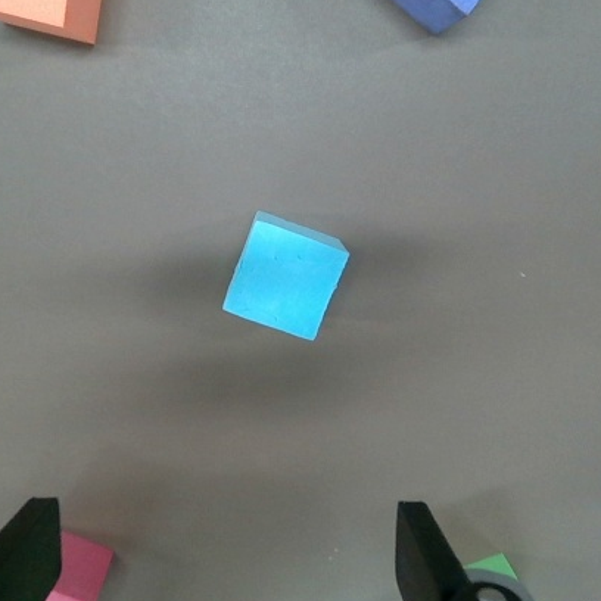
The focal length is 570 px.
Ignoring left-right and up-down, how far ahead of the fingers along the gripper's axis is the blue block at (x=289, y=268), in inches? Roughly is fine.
7 in
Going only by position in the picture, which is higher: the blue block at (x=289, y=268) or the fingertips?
the blue block at (x=289, y=268)
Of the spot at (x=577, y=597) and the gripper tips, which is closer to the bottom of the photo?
the spot at (x=577, y=597)
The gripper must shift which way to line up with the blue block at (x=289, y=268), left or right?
right
